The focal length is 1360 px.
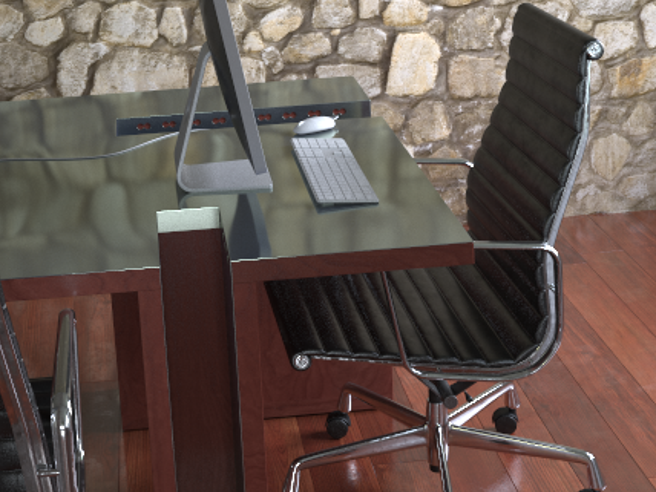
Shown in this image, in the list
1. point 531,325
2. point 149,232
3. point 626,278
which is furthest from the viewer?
point 626,278

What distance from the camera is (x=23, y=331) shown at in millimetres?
3906

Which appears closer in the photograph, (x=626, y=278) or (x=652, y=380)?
(x=652, y=380)

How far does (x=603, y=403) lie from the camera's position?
3400mm

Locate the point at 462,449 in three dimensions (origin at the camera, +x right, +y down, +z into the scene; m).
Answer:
(0.30, 0.46, 3.20)

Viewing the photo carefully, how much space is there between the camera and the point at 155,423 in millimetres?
2406

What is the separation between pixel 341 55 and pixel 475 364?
1.96 meters

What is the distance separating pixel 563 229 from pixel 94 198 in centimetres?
226

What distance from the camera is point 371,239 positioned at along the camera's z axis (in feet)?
7.86

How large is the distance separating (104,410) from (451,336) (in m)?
1.10

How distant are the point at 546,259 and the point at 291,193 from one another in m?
0.50

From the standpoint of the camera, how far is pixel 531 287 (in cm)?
266

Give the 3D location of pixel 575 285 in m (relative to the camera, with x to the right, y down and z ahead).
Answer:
(0.73, 0.11, 4.11)

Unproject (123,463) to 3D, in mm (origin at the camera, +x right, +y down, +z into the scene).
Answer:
(-476, 504, 3175)

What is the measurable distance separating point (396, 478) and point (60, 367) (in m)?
1.19

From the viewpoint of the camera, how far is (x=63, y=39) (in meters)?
4.23

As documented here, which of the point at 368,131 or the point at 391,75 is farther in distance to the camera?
the point at 391,75

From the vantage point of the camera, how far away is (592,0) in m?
4.44

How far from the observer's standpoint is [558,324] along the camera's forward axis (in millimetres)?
2609

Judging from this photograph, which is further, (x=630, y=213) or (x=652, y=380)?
(x=630, y=213)

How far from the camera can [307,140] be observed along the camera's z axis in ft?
9.73

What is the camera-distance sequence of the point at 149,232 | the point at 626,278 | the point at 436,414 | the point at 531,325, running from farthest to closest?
the point at 626,278 > the point at 436,414 > the point at 531,325 > the point at 149,232

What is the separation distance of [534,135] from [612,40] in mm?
1878
